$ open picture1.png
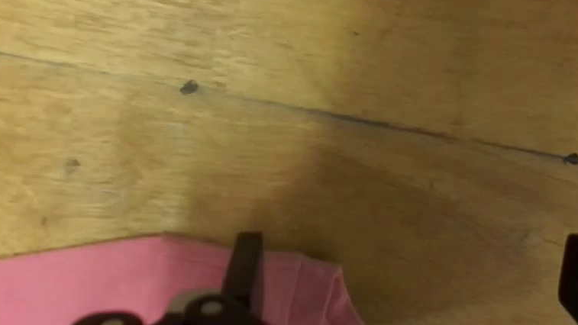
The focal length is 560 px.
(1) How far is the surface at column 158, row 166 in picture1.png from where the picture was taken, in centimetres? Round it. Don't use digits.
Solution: Nineteen centimetres.
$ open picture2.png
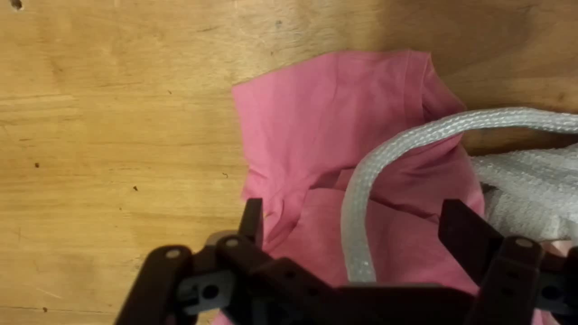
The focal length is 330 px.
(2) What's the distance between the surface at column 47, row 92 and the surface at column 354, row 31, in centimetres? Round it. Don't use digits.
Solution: Twenty-five centimetres.
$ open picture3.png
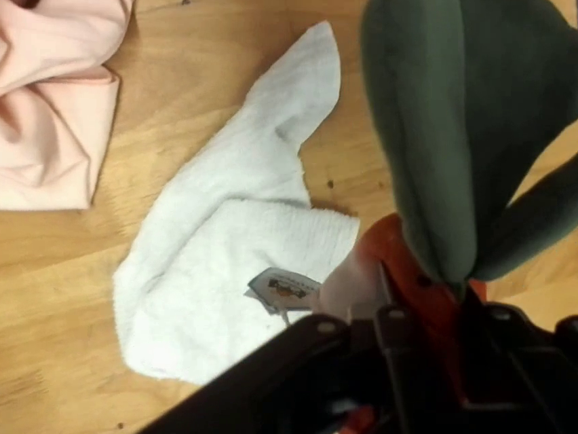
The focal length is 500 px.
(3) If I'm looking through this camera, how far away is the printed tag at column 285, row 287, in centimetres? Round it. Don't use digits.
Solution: Thirty-eight centimetres.
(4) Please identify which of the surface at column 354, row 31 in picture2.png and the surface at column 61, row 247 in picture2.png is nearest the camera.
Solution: The surface at column 354, row 31 in picture2.png.
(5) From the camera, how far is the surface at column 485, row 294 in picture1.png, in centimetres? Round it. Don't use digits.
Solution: Twenty-one centimetres.
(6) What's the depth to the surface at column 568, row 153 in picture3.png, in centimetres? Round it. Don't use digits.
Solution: Forty-two centimetres.
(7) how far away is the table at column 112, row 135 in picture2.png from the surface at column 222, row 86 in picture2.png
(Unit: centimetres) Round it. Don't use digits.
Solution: Eleven centimetres.
